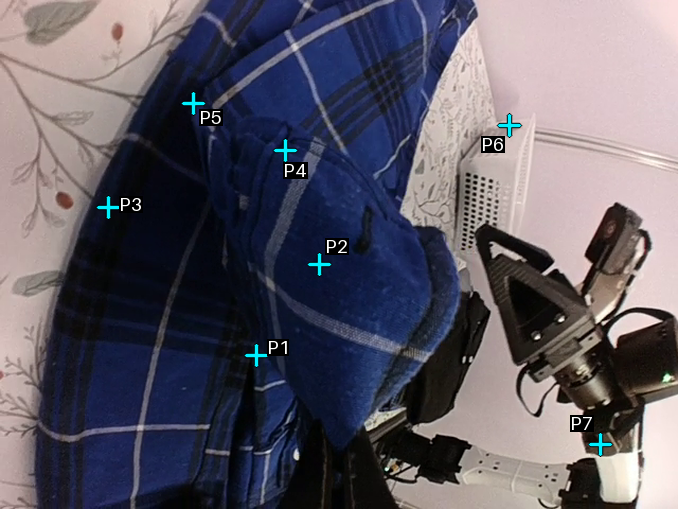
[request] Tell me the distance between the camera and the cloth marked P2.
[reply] 8.3 centimetres
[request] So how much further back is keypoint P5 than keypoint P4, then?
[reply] 4.7 centimetres
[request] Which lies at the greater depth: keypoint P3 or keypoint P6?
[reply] keypoint P6
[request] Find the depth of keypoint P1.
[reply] 20.9 centimetres
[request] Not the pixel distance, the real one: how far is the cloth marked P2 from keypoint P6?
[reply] 71.0 centimetres
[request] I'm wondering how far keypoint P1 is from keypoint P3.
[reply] 12.7 centimetres
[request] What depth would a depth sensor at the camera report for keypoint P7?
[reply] 24.9 centimetres
